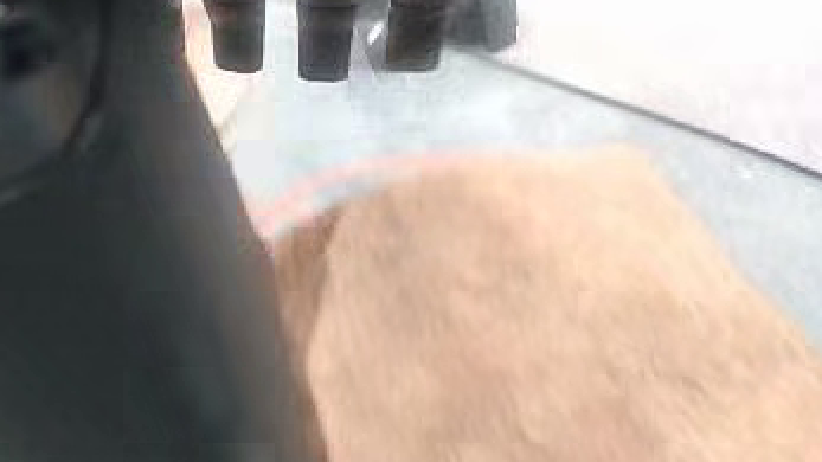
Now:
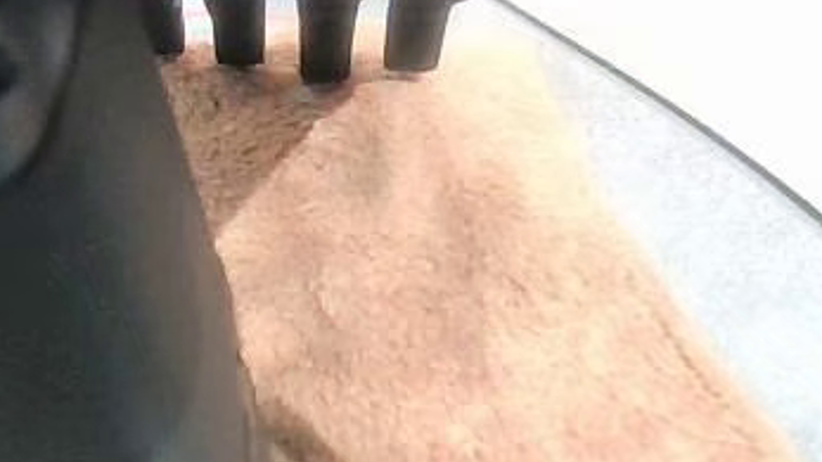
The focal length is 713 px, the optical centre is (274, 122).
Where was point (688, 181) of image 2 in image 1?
[818, 238]
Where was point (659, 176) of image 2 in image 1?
[789, 239]
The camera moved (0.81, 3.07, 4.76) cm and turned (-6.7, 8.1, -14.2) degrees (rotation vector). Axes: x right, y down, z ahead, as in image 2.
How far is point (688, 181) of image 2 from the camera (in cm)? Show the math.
In image 1: (818, 238)
Lens distortion: small
With the camera's turn undone = (818, 238) rotated by (6.7, -8.1, 14.2) degrees = (636, 252)
Parallax in y = 252 - 181 = 71 px
Pixels from centre = 252 - 122 = 130 px
Depth = (focal length * move down - pixels from centre * move ahead) / parallax = (713 * 3.07 - 130 * 4.76) / 71 = (2188.91 - 618.8) / 71 = 1570.11 / 71 = 22.1 cm
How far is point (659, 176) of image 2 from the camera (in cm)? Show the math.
In image 1: (789, 239)
Lens distortion: small
With the camera's turn undone = (789, 239) rotated by (6.7, -8.1, 14.2) degrees = (612, 248)
Parallax in y = 248 - 176 = 72 px
Pixels from centre = 248 - 122 = 126 px
Depth = (focal length * move down - pixels from centre * move ahead) / parallax = (713 * 3.07 - 126 * 4.76) / 72 = (2188.91 - 599.76) / 72 = 1589.15 / 72 = 22.1 cm
